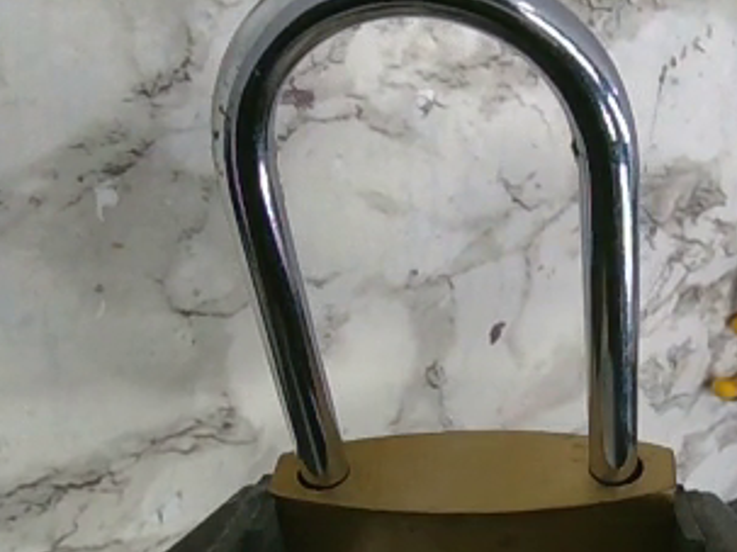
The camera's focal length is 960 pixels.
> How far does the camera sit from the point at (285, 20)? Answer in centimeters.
10.1 centimetres
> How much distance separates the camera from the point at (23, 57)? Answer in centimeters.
20.7 centimetres
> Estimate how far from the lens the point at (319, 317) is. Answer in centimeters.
29.0 centimetres
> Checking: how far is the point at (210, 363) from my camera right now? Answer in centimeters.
26.8 centimetres
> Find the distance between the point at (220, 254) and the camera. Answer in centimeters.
25.7 centimetres
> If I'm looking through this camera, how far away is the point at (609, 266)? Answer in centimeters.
10.8 centimetres
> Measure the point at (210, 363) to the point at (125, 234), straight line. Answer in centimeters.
4.8 centimetres
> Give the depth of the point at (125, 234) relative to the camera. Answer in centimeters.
23.6 centimetres
